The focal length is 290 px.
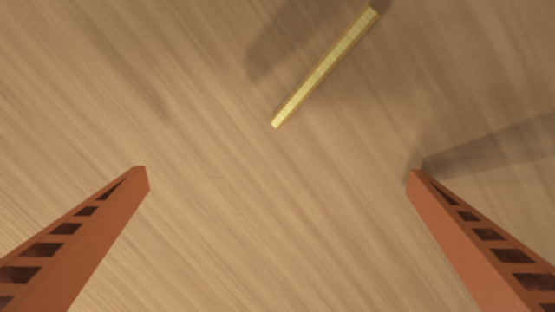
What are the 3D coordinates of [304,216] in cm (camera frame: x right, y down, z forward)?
(1.4, 3.0, 14.8)

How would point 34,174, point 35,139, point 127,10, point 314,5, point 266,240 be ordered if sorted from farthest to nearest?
point 34,174 > point 35,139 > point 266,240 > point 127,10 > point 314,5

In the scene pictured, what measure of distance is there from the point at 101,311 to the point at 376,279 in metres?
0.293

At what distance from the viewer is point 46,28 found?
0.478 feet

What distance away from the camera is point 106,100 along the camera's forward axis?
0.156m

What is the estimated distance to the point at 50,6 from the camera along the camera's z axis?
0.454 ft

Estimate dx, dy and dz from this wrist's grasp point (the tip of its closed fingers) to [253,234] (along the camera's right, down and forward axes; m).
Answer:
(-0.014, 0.035, 0.052)

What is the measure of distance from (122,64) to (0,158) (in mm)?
164

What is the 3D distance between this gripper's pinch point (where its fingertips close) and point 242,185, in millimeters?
41

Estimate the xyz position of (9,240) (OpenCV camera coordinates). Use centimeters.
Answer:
(-26.8, 8.4, 29.4)

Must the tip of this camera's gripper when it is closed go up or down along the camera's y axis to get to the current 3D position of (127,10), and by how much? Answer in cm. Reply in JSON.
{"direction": "up", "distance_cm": 7.1}

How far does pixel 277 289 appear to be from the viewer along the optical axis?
0.185m

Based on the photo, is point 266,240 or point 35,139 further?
point 35,139

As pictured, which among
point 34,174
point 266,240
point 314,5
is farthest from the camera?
point 34,174

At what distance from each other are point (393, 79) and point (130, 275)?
0.247 metres

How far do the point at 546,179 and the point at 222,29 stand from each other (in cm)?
13.0

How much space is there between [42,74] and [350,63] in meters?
0.166

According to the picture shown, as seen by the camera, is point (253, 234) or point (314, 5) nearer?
point (314, 5)

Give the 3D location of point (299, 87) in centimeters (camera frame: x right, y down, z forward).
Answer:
(0.8, -2.6, 11.2)

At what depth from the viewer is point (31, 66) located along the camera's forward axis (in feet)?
0.533

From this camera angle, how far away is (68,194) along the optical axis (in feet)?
0.701

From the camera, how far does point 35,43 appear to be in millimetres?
153

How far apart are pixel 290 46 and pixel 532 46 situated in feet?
0.244

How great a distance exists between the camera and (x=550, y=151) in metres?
0.098

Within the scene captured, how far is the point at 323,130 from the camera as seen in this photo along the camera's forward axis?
12.2cm

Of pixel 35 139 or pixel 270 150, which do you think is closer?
pixel 270 150
